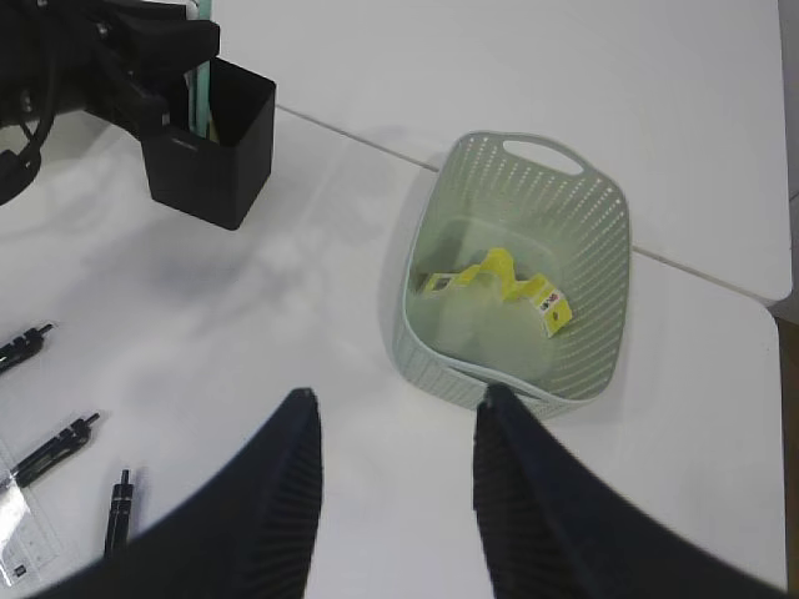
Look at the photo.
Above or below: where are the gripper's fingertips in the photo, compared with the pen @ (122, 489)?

In the photo, the gripper's fingertips are above the pen @ (122, 489).

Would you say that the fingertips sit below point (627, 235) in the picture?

Yes.

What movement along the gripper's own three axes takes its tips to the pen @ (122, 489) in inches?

The arm brings its fingertips to the pen @ (122, 489) by translating the gripper 6.4 inches to the left, 7.8 inches down and 7.5 inches forward.

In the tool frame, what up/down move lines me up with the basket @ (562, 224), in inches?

The up/down move of the end effector in its own frame that lines it up with the basket @ (562, 224) is 4.1 inches down.

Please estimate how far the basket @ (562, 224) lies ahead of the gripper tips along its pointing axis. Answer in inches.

Projected onto the approach axis, the distance from the fingertips to the basket @ (562, 224) comes to 15.7 inches.

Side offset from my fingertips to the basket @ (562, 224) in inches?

Laterally, the basket @ (562, 224) lies away from the gripper tips by 5.9 inches to the right.

